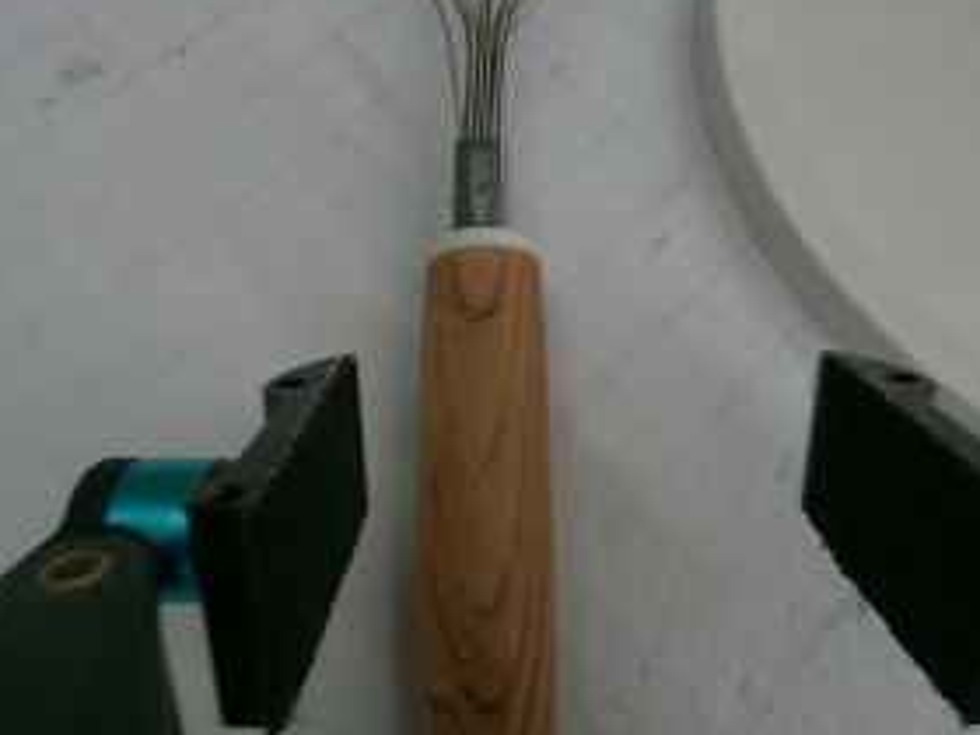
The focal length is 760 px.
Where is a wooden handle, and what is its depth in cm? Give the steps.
Pixel: (484, 484)
Endpoints: (418, 524), (551, 522)
Span in pixels = √((551 − 418)² + (524 − 522)²) = 133 px
Actual span ≈ 2.1 cm
Depth = focal length × actual span ÷ span in pixels = 760 × 2.1 ÷ 133 = 12.0 cm
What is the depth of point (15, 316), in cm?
14.0
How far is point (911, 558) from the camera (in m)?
0.080
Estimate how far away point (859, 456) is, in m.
0.091
